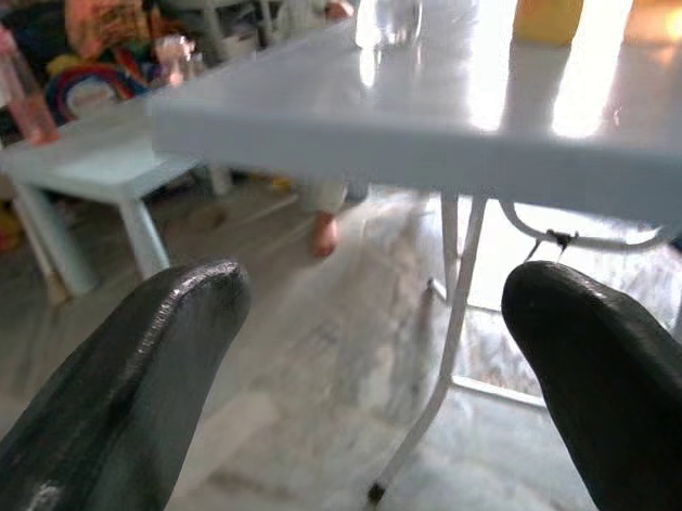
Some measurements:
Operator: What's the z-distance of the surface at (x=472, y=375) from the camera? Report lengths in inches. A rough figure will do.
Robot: 38 in or so.
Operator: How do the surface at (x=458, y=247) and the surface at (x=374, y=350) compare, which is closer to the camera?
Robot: Going with the surface at (x=458, y=247).
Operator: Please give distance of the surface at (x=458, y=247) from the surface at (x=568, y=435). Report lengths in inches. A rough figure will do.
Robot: Roughly 30 in.
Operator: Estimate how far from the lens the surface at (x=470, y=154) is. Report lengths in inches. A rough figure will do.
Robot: Close to 9 in.
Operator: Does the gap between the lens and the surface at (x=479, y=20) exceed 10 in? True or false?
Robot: true
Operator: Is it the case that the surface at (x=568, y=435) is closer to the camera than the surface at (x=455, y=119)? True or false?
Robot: true
